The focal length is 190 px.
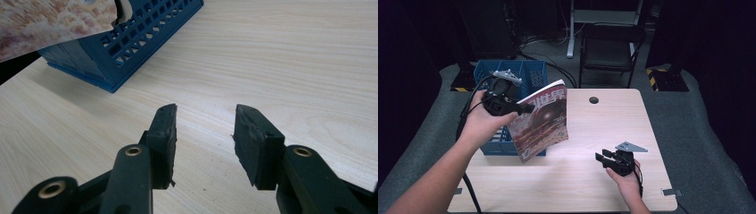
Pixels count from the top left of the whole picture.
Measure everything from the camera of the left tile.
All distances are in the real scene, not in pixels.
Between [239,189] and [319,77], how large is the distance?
0.484 feet

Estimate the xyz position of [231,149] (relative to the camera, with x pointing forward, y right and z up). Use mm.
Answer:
(178, 40, -40)

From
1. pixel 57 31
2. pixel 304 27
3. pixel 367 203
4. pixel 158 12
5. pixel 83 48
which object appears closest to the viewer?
pixel 367 203

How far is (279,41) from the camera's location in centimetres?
25.9

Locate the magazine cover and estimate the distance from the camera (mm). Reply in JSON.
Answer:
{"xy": [49, 22], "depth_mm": 192}

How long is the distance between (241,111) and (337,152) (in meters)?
0.117

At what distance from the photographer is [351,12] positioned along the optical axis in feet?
0.846

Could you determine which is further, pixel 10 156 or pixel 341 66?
pixel 10 156

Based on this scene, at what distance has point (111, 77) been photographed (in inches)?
10.96

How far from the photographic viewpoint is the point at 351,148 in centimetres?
15.2

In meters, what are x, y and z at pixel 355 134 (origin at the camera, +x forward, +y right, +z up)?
(0.158, 0.137, -0.023)

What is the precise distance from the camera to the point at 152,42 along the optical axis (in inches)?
12.72

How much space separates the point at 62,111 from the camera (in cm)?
29.2

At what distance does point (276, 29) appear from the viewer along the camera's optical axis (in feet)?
0.916

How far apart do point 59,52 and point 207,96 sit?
0.858ft

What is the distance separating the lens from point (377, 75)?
7.36 inches

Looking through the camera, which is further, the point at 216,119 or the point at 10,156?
the point at 10,156

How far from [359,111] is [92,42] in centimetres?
29.4
